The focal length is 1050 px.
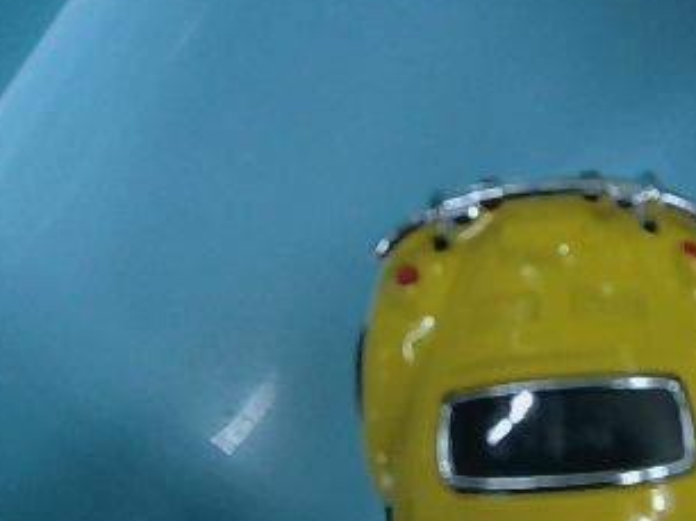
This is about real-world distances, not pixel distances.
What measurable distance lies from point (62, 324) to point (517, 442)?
8.81 inches

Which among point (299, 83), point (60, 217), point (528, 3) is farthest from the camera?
point (60, 217)

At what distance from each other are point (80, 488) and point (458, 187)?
0.148 m

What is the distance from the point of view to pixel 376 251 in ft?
0.916

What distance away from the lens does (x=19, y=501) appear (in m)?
0.331

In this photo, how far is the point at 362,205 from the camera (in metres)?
0.277

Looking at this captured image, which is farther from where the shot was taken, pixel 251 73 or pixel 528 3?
pixel 251 73

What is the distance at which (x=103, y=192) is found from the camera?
0.295 m

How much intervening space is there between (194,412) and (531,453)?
0.689 feet

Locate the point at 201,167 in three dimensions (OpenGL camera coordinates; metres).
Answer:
(-0.038, 0.025, -0.286)

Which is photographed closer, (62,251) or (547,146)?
(547,146)

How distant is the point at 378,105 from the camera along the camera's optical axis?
26.8 centimetres

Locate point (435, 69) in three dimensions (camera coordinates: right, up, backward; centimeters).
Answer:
(2.2, 4.8, -26.2)

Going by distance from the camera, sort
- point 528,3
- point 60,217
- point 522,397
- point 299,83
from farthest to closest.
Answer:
1. point 60,217
2. point 299,83
3. point 528,3
4. point 522,397

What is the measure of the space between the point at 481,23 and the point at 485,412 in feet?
0.538

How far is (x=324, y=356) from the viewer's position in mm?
292

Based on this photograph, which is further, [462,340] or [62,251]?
[62,251]

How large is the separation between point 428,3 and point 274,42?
0.041 meters

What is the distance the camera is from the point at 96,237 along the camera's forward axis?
0.983ft

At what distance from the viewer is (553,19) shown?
0.251 meters

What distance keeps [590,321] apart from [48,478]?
249 millimetres

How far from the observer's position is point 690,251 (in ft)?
0.392

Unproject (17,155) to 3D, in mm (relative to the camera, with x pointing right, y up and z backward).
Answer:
(-89, 28, -299)
